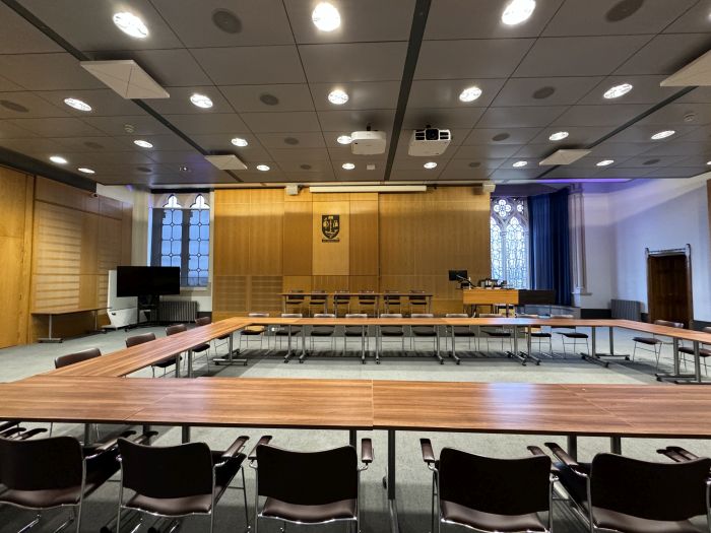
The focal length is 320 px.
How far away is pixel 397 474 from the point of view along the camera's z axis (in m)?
2.44

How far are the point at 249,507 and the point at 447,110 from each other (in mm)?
4785

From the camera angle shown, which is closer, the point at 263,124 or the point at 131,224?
the point at 263,124

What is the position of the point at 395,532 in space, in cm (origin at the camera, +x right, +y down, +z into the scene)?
(23, 154, 184)

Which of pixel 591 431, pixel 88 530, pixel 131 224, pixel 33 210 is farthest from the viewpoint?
pixel 131 224

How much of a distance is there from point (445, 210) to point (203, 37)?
844cm

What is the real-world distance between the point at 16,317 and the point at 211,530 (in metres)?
8.34

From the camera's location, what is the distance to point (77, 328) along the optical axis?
810 centimetres

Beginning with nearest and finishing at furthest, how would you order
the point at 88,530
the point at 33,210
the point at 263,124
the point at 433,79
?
the point at 88,530
the point at 433,79
the point at 263,124
the point at 33,210

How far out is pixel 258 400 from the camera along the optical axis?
200 centimetres

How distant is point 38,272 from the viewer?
23.2ft

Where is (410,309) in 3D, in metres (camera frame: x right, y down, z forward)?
(1.70, 1.31, 9.75)

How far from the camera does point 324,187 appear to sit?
398 inches

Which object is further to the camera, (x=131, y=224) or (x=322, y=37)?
(x=131, y=224)

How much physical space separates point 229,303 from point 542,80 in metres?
9.56

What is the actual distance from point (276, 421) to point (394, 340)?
607 centimetres

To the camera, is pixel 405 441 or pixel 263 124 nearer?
pixel 405 441

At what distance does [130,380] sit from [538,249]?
12.8 m

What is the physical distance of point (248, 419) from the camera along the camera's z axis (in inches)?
68.1

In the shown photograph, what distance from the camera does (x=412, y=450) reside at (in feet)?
9.18

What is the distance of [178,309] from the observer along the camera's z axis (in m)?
10.4

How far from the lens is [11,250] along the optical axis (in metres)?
6.59

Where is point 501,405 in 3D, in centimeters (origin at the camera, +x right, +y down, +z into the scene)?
(88, 84, 192)
